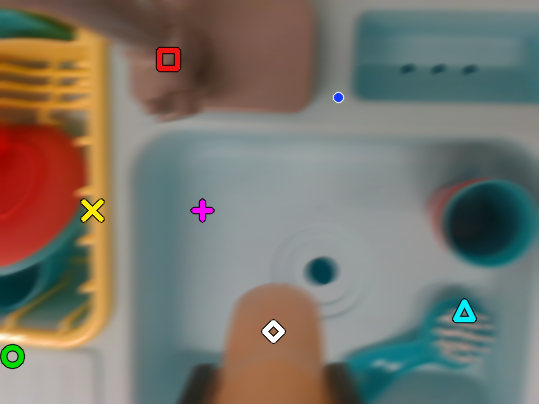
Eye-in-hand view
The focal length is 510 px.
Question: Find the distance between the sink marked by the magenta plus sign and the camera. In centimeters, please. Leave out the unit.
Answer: 32.2

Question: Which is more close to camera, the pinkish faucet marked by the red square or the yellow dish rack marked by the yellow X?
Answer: pinkish faucet

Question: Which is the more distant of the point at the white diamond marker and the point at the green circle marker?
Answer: point at the green circle marker

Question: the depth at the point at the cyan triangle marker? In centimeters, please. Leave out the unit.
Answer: 29.5

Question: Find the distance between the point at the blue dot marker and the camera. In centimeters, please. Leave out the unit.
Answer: 24.4

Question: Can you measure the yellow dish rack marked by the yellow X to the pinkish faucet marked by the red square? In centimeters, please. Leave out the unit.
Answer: 10.1

